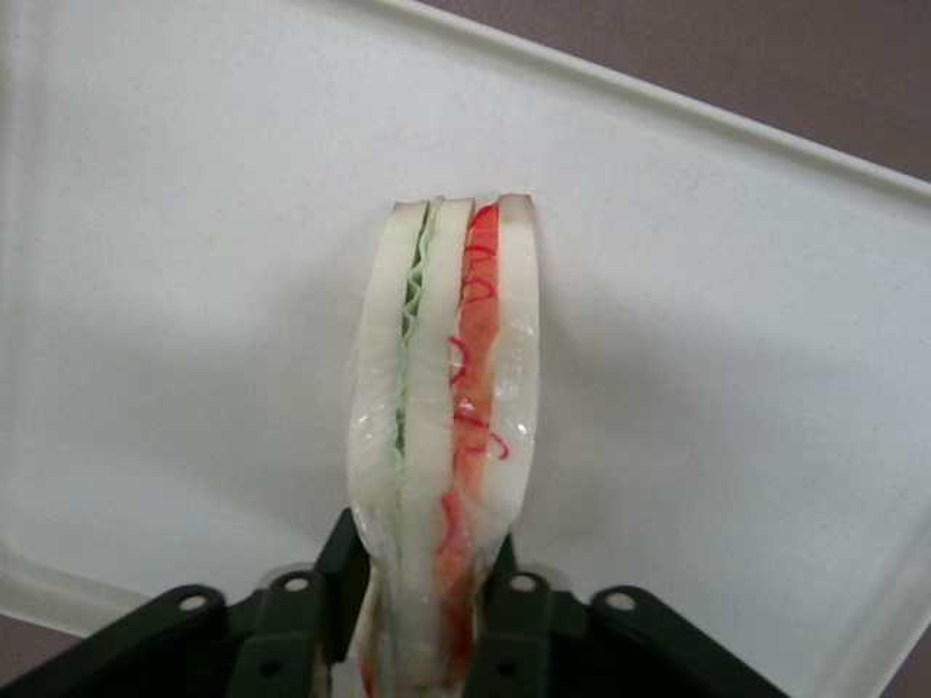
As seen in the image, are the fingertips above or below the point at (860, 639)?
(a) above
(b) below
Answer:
(a)
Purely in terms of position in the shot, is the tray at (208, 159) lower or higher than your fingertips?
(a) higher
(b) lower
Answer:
(a)
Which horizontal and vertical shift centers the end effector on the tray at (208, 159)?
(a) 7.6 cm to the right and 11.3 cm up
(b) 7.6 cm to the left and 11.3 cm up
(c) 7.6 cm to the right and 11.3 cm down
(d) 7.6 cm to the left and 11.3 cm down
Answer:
(b)
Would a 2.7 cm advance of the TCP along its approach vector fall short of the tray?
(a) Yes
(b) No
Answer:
(a)
